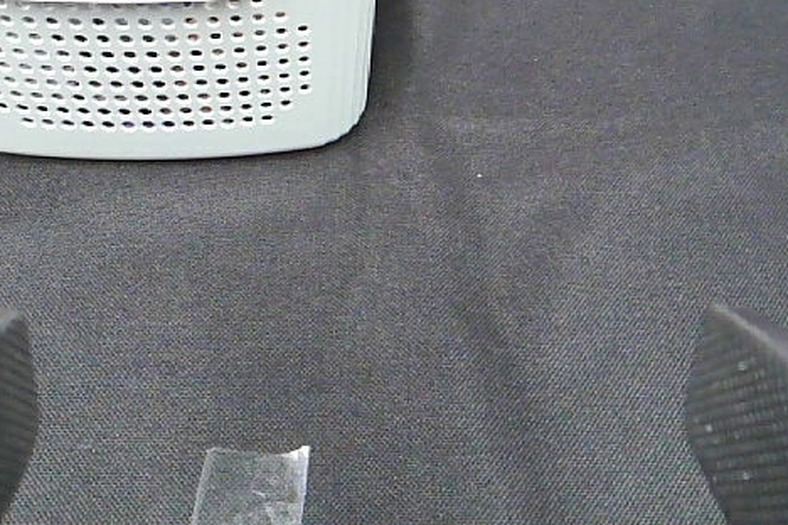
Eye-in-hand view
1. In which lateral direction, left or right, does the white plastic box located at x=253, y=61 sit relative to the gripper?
left
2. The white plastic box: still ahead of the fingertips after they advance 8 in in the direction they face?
yes
